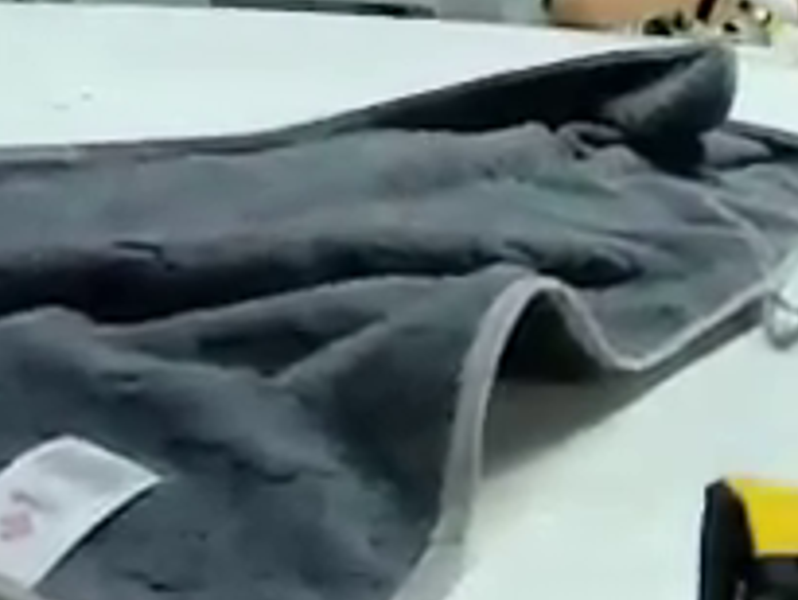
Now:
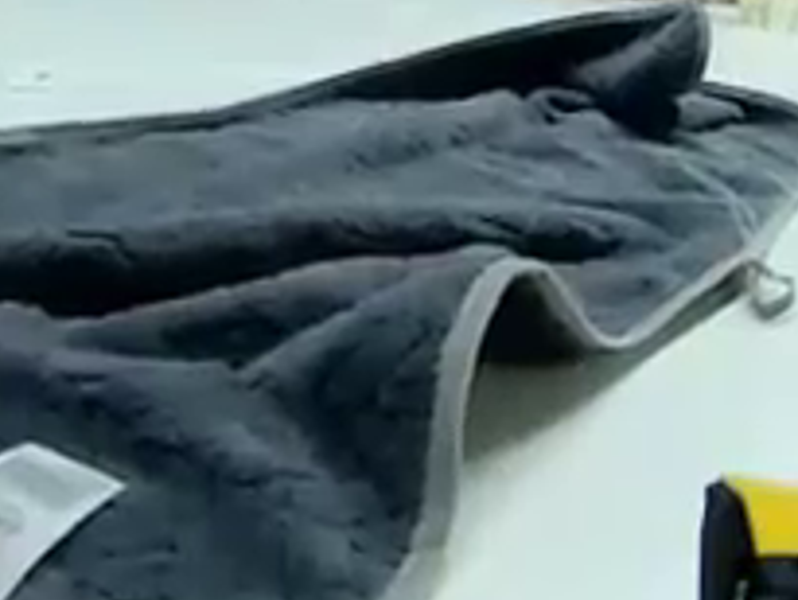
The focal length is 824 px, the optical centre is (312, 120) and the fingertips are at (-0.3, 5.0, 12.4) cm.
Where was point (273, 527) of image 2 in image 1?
[299, 521]
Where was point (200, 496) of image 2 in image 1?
[232, 490]
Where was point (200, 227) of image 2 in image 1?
[239, 243]
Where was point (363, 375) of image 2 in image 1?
[390, 385]
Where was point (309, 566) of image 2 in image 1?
[332, 558]
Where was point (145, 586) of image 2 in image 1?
[178, 570]
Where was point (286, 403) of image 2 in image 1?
[315, 408]
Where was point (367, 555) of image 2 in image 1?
[387, 550]
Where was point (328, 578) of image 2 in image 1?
[350, 569]
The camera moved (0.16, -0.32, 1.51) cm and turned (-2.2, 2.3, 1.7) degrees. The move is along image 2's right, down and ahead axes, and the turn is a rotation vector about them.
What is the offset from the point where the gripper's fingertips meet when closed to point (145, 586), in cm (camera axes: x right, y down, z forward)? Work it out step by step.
Match in image 1: (178, 570)
Lens distortion: too large to triangulate
Depth by eye ≈ 15.8 cm
Right of the camera ≈ -3.7 cm
Down from the camera ≈ 10.2 cm
From the fingertips = (right, down, depth) − fingertips = (-3.7, 10.2, 15.8) − (-0.3, 5.0, 12.4) = (-3.4, 5.2, 3.4) cm
Would the fingertips close on that exact spot? no
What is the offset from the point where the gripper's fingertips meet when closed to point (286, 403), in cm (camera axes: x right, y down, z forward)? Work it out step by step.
Match in image 1: (315, 408)
Lens distortion: small
Corrected for the turn = (315, 408) rotated by (2.2, -2.3, -1.7) degrees = (290, 373)
Shift in y = 373 − 403 = -30 px
Pixels from centre = 373 − 120 = 253 px
Depth = (focal length × move down − pixels from centre × move ahead) ÷ shift = (824 × (-0.32) − 253 × 1.51) ÷ (-30) = (-263.68 − 382.03) ÷ (-30) = -645.71 ÷ (-30) = 21.5 cm
Right of the camera ≈ -0.7 cm
Down from the camera ≈ 7.7 cm
From the fingertips = (right, down, depth) − fingertips = (-0.7, 7.7, 21.5) − (-0.3, 5.0, 12.4) = (-0.4, 2.7, 9.1) cm
Would the fingertips close on that exact spot? no
